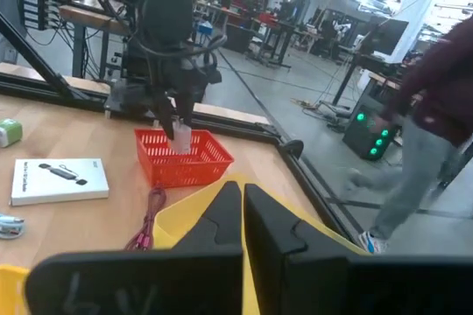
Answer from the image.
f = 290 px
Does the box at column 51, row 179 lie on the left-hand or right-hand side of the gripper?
left
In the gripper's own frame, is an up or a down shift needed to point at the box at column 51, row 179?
down
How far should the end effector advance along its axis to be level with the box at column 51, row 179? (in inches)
10.4 inches
